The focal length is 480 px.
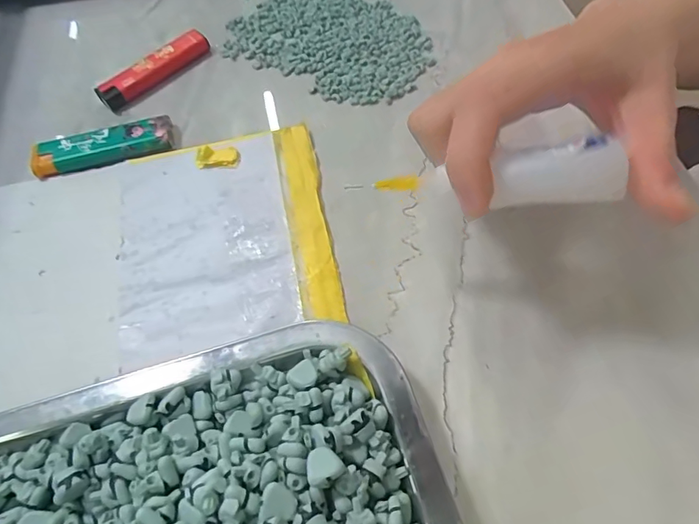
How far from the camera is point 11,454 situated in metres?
0.196

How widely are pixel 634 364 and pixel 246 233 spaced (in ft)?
0.638

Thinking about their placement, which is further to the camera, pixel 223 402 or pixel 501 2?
pixel 501 2

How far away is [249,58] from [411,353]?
22.8 centimetres

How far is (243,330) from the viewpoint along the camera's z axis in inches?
9.03

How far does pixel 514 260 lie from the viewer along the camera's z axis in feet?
0.793

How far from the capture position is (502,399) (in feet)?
0.692

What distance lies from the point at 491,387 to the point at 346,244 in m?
0.099

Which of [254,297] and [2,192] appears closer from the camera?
[254,297]

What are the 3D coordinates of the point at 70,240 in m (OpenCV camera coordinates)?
(-0.151, -0.011, 0.261)

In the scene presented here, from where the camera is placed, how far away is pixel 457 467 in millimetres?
199

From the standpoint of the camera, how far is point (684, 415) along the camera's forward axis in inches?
8.07

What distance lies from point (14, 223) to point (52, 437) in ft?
0.443

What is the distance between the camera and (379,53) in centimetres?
31.9

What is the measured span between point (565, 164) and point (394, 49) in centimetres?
18.6

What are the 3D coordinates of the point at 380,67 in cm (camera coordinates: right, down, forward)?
(2.0, -12.5, 31.2)

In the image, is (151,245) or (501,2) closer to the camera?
(151,245)

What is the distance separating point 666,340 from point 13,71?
43.7 centimetres

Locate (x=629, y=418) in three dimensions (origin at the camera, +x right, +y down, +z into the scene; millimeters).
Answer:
(118, 66, 204)

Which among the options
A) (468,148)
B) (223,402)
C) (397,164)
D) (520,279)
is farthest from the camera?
(397,164)

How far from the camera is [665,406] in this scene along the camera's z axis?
0.206 metres

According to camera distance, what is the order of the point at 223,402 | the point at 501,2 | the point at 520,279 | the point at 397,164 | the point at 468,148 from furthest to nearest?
1. the point at 501,2
2. the point at 397,164
3. the point at 520,279
4. the point at 223,402
5. the point at 468,148

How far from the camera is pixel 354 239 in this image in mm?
254
